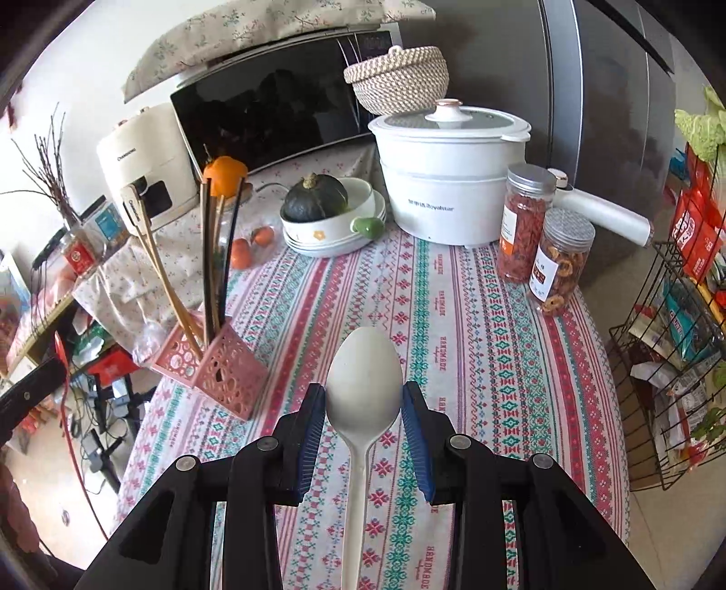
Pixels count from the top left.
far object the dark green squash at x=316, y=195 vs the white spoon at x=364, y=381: The dark green squash.
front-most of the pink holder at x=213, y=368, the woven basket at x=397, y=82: The pink holder.
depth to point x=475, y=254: 373 mm.
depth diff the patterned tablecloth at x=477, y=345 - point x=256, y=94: -79 mm.
